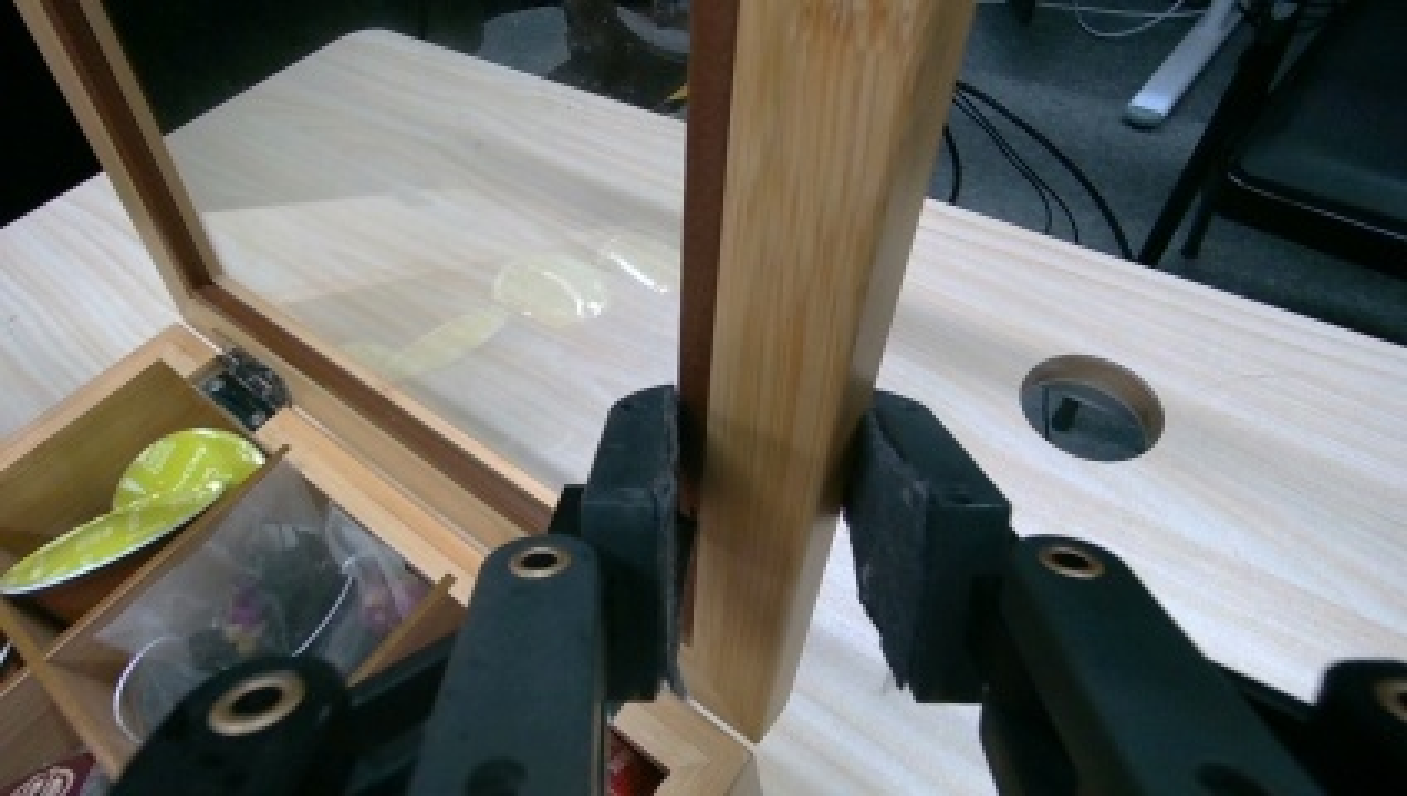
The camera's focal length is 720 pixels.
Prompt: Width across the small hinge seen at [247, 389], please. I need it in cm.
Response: 1.7 centimetres

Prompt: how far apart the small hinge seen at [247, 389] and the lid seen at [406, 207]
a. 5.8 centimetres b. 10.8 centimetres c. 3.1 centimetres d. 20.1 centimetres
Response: d

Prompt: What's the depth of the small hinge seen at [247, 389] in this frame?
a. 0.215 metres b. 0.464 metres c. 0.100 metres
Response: a

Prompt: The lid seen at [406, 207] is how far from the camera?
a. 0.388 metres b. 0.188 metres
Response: a

